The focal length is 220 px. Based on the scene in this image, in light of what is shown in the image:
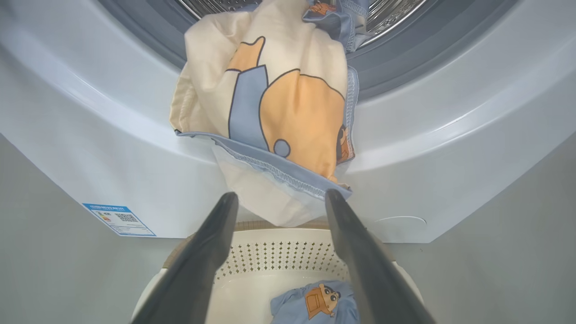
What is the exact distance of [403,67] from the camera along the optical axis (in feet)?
0.588

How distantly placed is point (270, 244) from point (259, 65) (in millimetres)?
264

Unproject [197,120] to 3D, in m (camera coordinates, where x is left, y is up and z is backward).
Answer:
(0.074, 0.030, -0.186)

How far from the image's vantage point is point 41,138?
21.2 centimetres

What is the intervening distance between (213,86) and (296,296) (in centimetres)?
30.5

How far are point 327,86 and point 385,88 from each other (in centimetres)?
6.5

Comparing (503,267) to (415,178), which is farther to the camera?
(503,267)

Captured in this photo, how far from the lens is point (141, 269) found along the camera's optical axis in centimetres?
39.5

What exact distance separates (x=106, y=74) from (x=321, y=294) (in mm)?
336

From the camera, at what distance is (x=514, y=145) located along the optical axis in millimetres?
220

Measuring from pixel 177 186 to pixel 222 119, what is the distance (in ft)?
0.523

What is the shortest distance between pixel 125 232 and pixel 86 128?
246 millimetres

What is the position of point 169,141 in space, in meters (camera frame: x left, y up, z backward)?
(0.121, 0.015, -0.230)

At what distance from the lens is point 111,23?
155 mm

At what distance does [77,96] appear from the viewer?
0.190 m

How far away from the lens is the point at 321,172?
0.164m

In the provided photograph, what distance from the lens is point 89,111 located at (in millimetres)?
196

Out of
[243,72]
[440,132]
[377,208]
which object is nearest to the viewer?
[243,72]

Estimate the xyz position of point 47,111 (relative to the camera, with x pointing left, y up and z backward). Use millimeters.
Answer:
(214, 40, -190)

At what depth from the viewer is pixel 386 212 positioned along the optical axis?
32.5 cm

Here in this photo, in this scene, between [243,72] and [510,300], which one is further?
[510,300]

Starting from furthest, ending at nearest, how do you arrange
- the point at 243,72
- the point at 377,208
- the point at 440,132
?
the point at 377,208 > the point at 440,132 > the point at 243,72

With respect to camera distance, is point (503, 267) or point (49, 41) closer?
point (49, 41)
